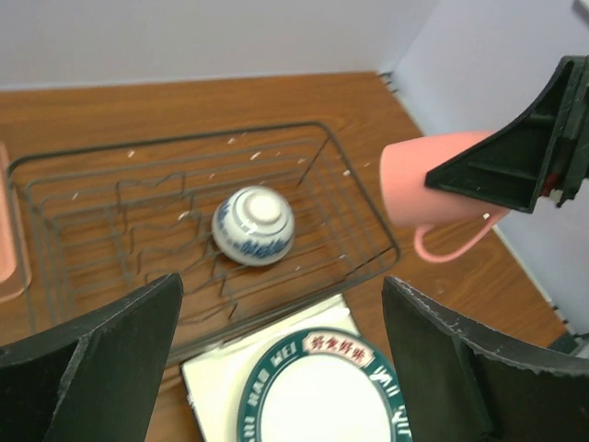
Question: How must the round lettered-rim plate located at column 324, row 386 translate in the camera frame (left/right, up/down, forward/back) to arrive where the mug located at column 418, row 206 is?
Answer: right: 7.6 cm, then up: 19.5 cm, then back: 8.4 cm

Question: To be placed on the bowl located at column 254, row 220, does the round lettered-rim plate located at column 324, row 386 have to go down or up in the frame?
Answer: up

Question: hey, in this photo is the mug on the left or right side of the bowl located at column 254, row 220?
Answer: right

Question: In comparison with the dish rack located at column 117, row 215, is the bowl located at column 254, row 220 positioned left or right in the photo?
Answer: right

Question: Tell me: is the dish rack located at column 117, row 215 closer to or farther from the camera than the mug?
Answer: farther

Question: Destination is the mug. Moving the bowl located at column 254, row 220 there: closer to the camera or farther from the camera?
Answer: closer

